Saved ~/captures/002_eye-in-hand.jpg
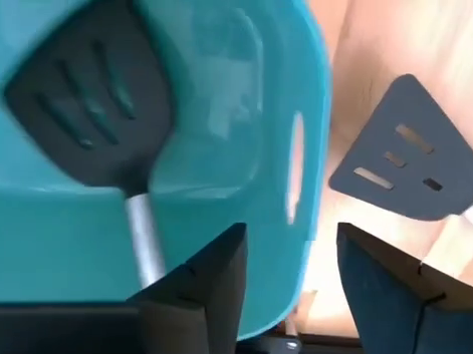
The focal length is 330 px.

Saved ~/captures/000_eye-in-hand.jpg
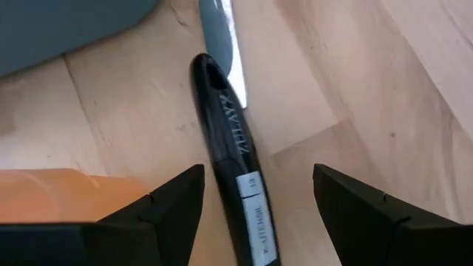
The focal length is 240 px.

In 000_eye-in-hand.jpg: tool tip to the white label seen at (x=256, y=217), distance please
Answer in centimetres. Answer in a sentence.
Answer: From the fingertips, the distance to the white label seen at (x=256, y=217) comes to 1.8 centimetres.
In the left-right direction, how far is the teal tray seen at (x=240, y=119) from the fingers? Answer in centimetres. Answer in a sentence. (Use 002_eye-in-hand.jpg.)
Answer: The lateral offset of the teal tray seen at (x=240, y=119) from the gripper fingertips is 2.7 centimetres left.
